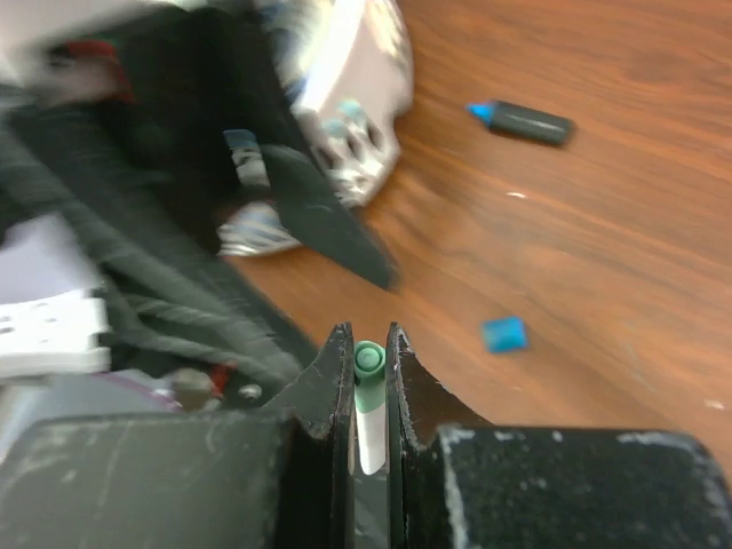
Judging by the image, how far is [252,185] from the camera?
0.691 feet

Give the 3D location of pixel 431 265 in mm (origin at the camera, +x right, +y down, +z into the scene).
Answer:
(53, -15, 423)

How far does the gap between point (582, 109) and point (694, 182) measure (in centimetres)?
11.0

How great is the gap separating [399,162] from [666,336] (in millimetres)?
285

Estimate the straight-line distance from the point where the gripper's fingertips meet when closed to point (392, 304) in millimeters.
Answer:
285

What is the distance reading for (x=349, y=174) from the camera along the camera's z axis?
16.89 inches

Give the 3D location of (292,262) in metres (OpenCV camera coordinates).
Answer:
(-0.093, -0.022, 0.507)

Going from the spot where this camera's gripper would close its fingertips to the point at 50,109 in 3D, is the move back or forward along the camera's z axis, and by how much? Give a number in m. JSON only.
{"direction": "back", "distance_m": 0.028}

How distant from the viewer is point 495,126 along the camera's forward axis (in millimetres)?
410

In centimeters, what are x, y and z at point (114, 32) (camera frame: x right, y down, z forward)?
(-8.0, -7.6, 13.6)

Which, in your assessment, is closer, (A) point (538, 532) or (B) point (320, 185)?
(A) point (538, 532)

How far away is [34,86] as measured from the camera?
120 millimetres

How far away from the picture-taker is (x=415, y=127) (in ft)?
1.528

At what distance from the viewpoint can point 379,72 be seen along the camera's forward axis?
389 millimetres

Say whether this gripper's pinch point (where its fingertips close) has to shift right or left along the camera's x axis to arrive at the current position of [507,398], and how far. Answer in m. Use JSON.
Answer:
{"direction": "right", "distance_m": 0.109}

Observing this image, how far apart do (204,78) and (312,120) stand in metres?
0.166

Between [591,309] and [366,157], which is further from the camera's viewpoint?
[366,157]

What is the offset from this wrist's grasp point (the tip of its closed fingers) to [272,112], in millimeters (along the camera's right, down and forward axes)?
(-37, -81, 17)

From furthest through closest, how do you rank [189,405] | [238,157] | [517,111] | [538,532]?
[189,405] > [517,111] > [238,157] > [538,532]

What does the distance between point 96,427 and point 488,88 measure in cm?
46.6

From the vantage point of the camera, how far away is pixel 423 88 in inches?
18.56

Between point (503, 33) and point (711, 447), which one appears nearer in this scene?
point (711, 447)

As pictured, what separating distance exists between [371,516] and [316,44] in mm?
467

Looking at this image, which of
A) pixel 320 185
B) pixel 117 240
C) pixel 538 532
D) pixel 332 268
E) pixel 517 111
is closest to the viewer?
pixel 538 532

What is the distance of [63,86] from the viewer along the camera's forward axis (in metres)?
0.133

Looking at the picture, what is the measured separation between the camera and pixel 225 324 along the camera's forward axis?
0.158 m

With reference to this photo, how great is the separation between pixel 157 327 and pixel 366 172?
0.955 ft
